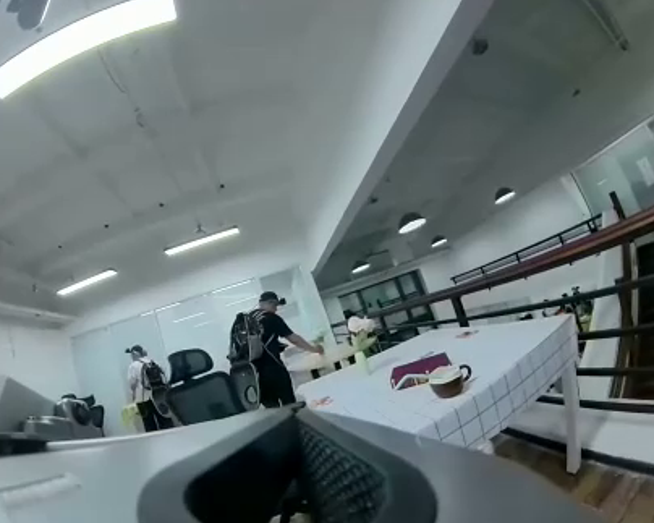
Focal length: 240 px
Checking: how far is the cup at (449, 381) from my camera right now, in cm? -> 59.0 centimeters
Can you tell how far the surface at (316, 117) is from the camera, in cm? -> 267.7 centimeters
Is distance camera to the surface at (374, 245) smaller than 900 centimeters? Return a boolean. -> true
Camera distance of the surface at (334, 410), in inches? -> 31.2 inches
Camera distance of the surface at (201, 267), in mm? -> 4343 millimeters
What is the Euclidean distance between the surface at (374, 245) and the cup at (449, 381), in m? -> 6.120 meters
